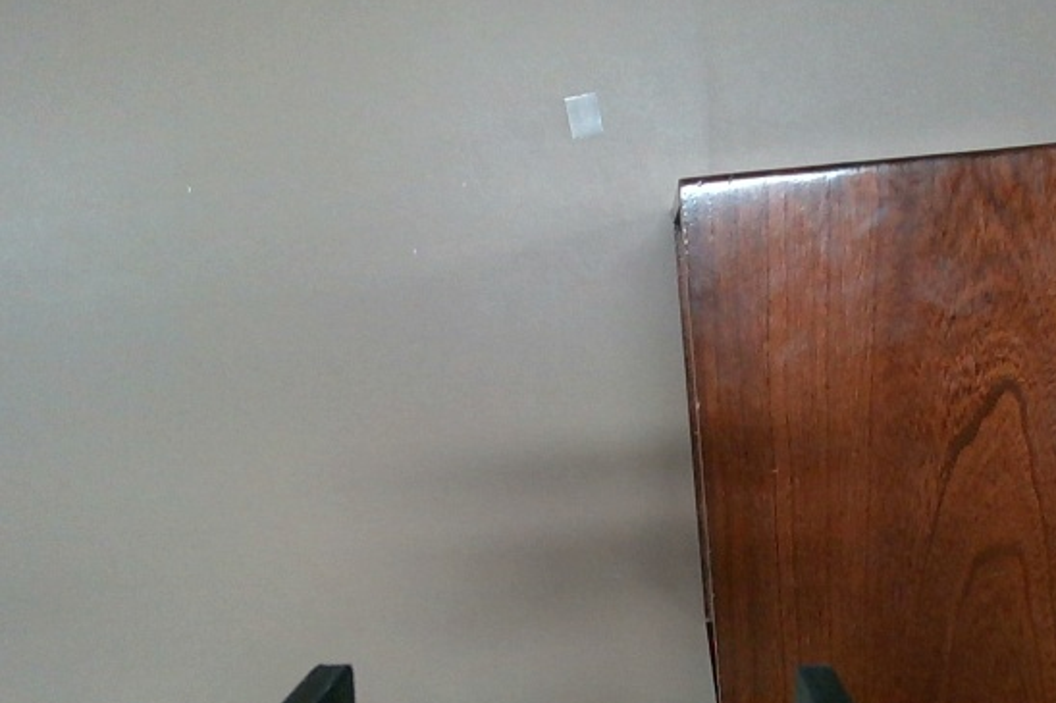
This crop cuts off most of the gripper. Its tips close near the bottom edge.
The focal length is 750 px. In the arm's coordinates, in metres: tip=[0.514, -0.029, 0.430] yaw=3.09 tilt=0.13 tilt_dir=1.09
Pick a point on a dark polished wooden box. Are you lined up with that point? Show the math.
Dark polished wooden box: pixel (945, 349)
Going straight down, the gripper lands at: (638, 369)
Error right in the image ~ 0.161 m
Error up in the image ~ 0.041 m
Image right, in the arm's axes = (cos(yaw), sin(yaw)) = (cos(3.09), sin(3.09)) = (-0.999, 0.052)
Image up, in the arm's axes = (-sin(yaw), cos(yaw)) = (-0.052, -0.999)
Move = error right * image right + error up * image up = 0.161 * (-0.999, 0.052) + 0.041 * (-0.052, -0.999) = (-0.163, -0.033) m
Goal = tip + move = (0.514, -0.029) + (-0.163, -0.033) = (0.351, -0.062) m
Length of the move = sqrt((-0.163)**2 + (-0.033)**2) = 0.166 m
Lined up (within 0.02 m)? 0.166 >= 0.02, so no
